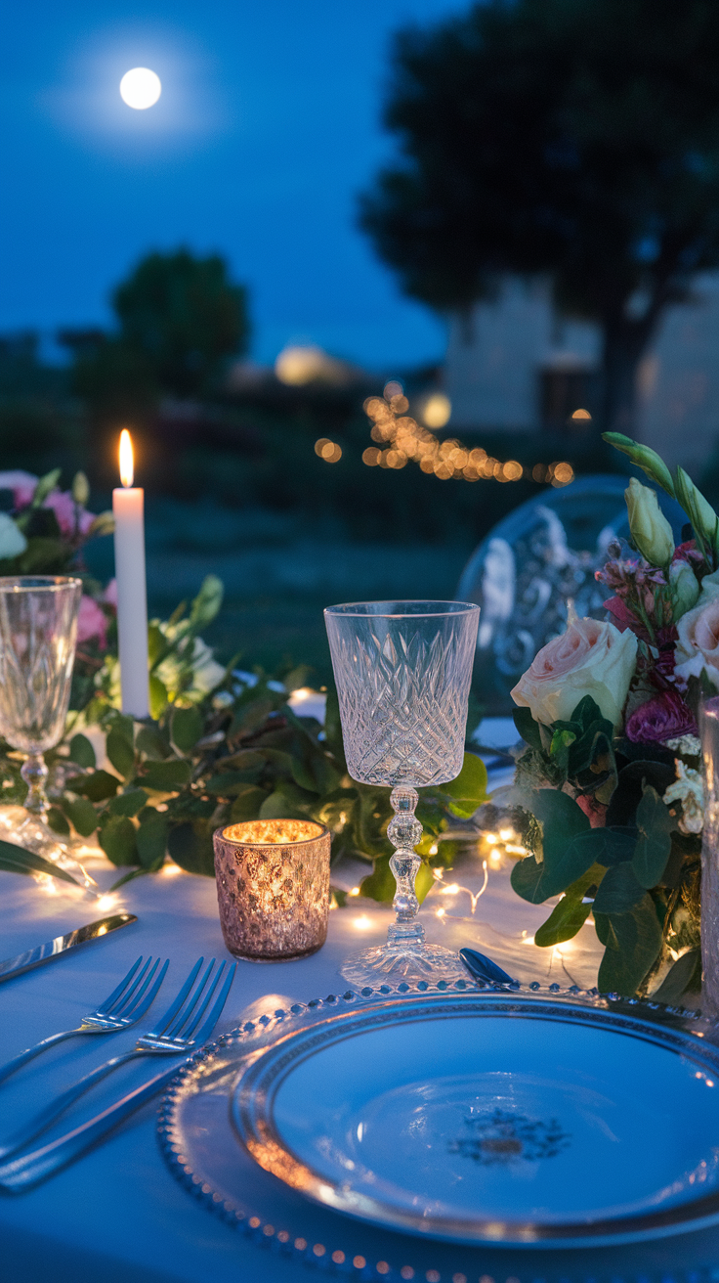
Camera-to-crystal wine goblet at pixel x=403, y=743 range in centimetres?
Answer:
88.3 centimetres
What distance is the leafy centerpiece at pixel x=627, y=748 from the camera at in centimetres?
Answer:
81.1 centimetres
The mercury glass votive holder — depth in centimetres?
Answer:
84.9 centimetres
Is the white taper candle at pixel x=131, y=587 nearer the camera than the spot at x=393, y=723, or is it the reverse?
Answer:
the spot at x=393, y=723
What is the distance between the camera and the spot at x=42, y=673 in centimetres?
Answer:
103.0 centimetres
